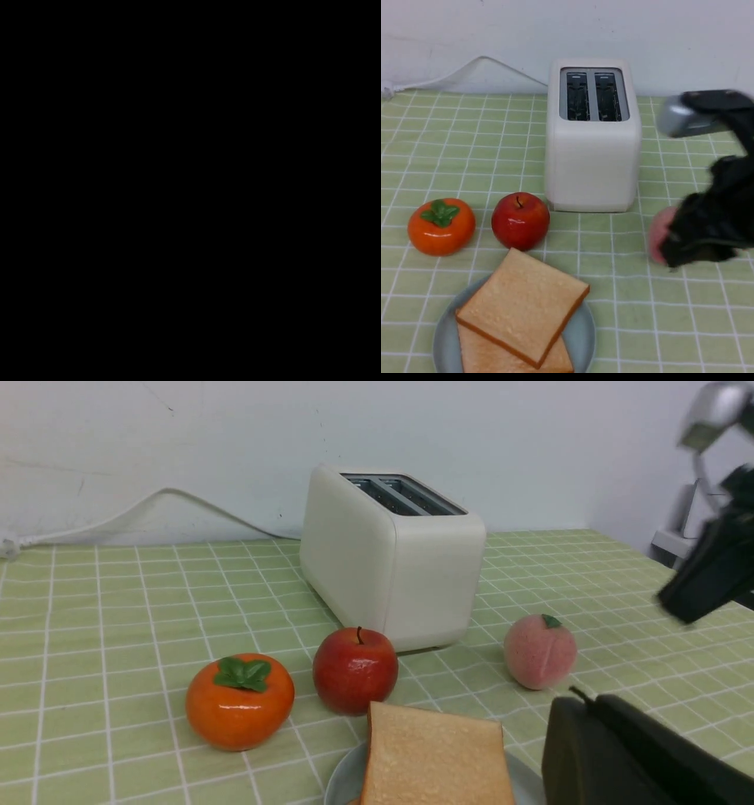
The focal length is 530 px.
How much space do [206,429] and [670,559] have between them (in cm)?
113.2

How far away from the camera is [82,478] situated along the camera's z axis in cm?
68.0

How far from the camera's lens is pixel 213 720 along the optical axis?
1.290 feet

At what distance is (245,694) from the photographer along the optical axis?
0.405 meters

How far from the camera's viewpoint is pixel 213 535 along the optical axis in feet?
2.618

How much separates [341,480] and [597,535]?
0.749 meters

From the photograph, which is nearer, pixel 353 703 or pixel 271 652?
pixel 353 703

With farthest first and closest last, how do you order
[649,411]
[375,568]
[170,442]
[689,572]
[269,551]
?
[649,411], [269,551], [170,442], [375,568], [689,572]

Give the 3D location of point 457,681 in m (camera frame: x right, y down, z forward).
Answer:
(0.082, 0.087, 0.565)

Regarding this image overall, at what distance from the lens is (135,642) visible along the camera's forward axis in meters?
0.528

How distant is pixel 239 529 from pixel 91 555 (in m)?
0.209

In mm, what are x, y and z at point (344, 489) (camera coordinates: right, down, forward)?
(-38, -118, 571)

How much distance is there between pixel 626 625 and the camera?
762 millimetres

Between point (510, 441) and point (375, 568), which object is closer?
point (375, 568)

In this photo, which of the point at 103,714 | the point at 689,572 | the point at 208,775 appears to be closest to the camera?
the point at 689,572

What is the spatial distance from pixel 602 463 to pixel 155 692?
3.199 ft

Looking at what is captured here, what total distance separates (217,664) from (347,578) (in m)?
0.183

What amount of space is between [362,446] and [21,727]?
0.598 meters

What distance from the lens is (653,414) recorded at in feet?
3.557

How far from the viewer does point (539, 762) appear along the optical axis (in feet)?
1.555

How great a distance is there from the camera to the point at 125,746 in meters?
0.411

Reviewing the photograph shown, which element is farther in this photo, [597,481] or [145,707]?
[597,481]

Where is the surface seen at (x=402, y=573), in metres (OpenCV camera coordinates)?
(0.022, -0.025, 0.507)
